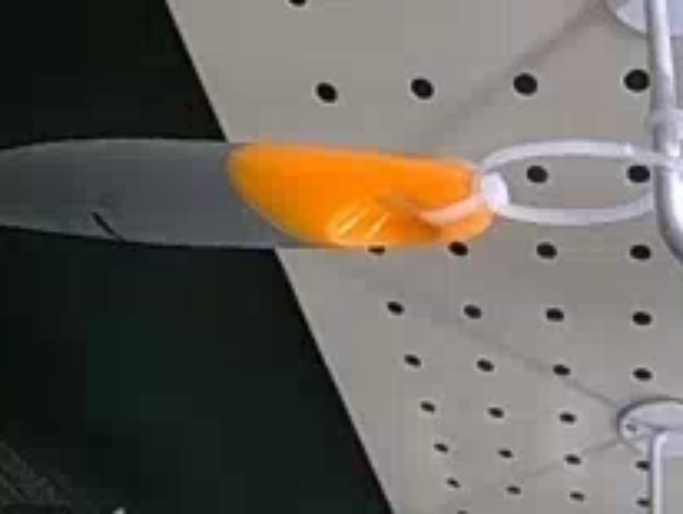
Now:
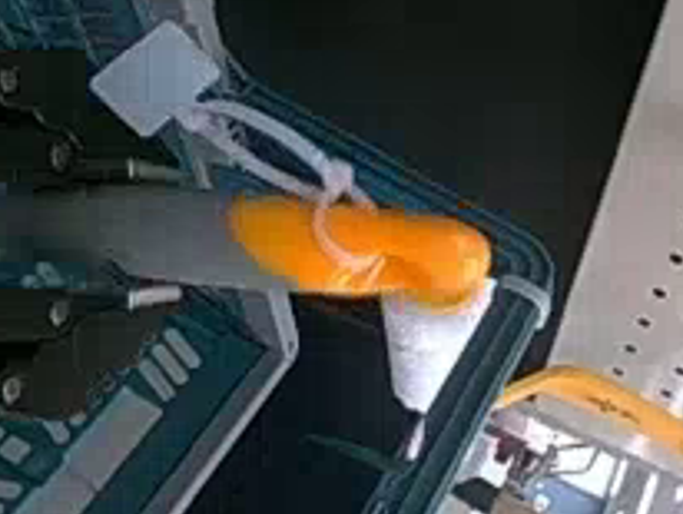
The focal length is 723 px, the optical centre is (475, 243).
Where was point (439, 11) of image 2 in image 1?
[211, 476]
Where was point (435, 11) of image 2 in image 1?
[209, 476]
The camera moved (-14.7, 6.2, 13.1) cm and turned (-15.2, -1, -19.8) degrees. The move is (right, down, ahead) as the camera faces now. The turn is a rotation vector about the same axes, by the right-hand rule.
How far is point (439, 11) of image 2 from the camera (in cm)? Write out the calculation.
Same point in image 1: (211, 476)
Lens distortion: small
With the camera's turn undone = (211, 476) rotated by (15.2, 1, 19.8) degrees = (204, 184)
Disparity in x = 204 - 439 = -235 px
Pixels from centre = 204 - 475 = -271 px
Depth = (focal length * move right - pixels from centre * move ahead) / disparity = (723 * (-14.7) - (-271) * 13.1) / (-235) = (-10628.1 - (-3550.1)) / (-235) = -7078 / (-235) = 30.1 cm
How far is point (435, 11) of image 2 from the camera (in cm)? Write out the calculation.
Same point in image 1: (209, 476)
Lens distortion: small
With the camera's turn undone = (209, 476) rotated by (15.2, 1, 19.8) degrees = (203, 183)
Disparity in x = 203 - 435 = -232 px
Pixels from centre = 203 - 475 = -272 px
Depth = (focal length * move right - pixels from centre * move ahead) / disparity = (723 * (-14.7) - (-272) * 13.1) / (-232) = (-10628.1 - (-3563.2)) / (-232) = -7064.9 / (-232) = 30.5 cm
